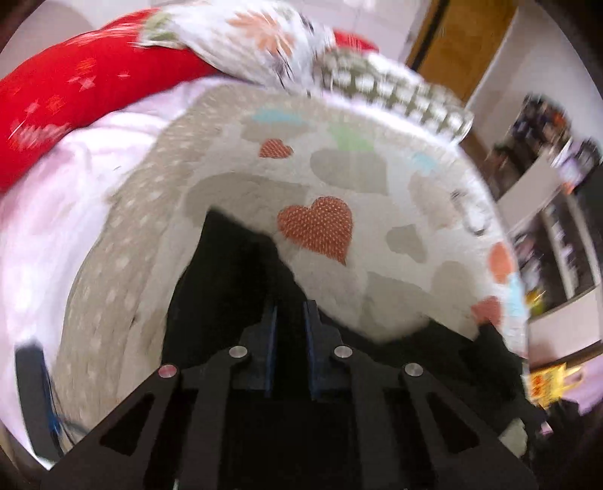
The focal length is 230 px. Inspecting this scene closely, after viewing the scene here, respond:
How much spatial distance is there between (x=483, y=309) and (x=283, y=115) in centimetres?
44.9

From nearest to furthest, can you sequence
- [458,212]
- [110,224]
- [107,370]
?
[107,370], [110,224], [458,212]

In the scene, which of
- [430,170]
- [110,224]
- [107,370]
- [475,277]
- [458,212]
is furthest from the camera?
[430,170]

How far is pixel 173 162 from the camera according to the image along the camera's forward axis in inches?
10.87

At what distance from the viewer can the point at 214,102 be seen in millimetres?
359

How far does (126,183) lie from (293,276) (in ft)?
0.829

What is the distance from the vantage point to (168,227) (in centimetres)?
23.4

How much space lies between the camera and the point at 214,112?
0.339 meters

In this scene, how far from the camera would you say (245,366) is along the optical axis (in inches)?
2.79

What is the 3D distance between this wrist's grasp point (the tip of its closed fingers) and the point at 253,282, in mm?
70

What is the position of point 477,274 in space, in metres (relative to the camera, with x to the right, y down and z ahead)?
(0.286, 0.043, 0.269)

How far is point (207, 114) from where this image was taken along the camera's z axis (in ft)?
1.096

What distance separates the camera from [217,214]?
24.8 cm

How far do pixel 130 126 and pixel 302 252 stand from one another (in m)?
0.375

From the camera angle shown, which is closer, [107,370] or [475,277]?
[107,370]

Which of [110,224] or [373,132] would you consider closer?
[110,224]

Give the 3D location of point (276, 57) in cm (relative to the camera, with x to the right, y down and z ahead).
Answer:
(-2.9, -40.2, 37.4)

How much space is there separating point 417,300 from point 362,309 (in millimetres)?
76

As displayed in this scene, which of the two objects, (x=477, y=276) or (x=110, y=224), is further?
(x=477, y=276)

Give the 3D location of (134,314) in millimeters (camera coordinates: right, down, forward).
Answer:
(-152, 67, 183)

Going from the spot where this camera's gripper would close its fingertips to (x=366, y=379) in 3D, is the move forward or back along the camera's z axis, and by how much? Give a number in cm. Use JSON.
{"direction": "back", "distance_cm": 6.9}

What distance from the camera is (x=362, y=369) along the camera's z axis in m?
0.066

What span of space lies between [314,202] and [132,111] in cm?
40.2

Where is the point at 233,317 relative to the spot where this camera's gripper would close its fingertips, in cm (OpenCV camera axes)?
(-4.4, 2.0, 4.0)

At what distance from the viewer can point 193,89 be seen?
15.24 inches

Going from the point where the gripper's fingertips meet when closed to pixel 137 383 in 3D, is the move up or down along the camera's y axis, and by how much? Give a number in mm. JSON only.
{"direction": "down", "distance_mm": 92}

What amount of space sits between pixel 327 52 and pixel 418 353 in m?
0.663
